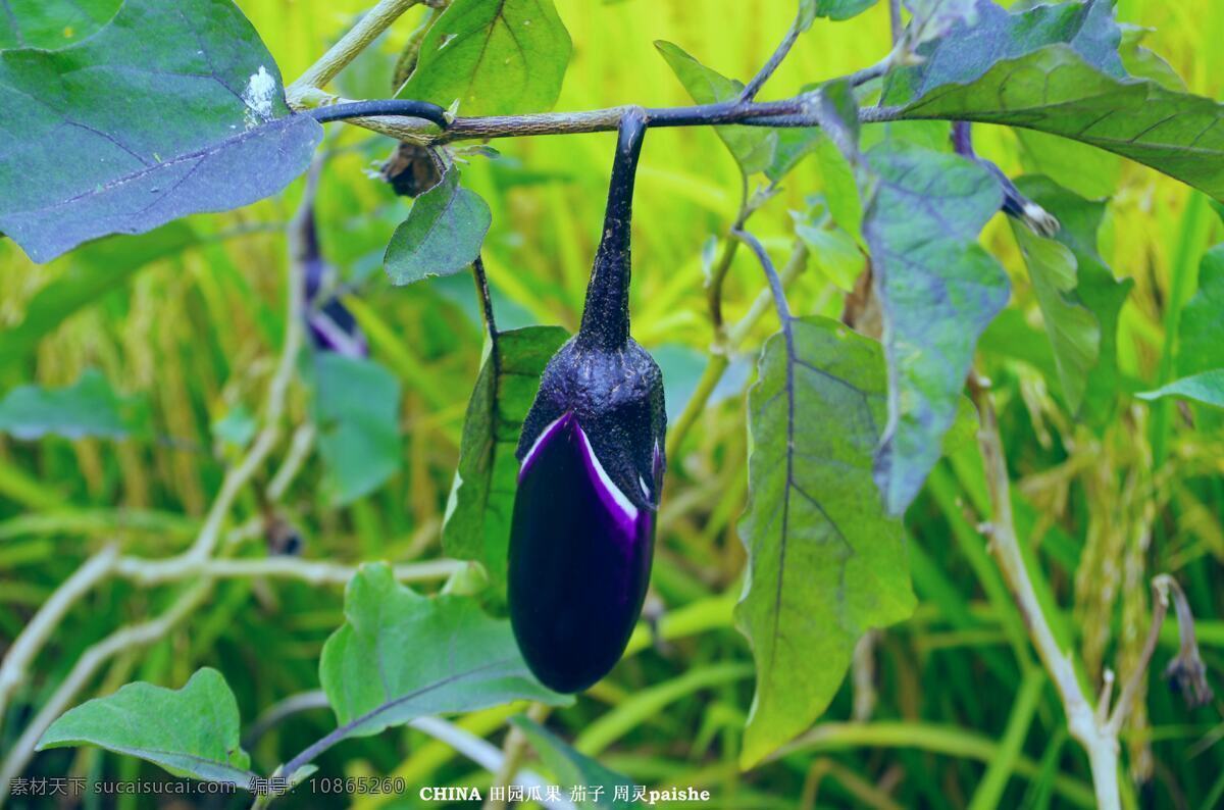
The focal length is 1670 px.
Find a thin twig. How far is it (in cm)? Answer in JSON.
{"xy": [607, 118], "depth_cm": 45.9}
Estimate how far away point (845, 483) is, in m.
0.547
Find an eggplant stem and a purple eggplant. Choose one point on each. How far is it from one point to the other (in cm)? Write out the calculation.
Eggplant stem: pixel (614, 246), depth ~ 48.2 cm
Purple eggplant: pixel (592, 471), depth ~ 49.0 cm
Offset across the image ~ 6.6 cm
Depth offset = 49.0 - 48.2 = 0.8 cm
Total distance = sqrt(offset across the image**2 + depth offset**2) = sqrt(6.6**2 + 0.8**2) = 6.6 cm
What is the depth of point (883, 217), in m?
0.420
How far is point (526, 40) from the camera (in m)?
0.524
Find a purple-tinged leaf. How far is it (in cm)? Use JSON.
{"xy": [813, 523], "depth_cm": 55.0}
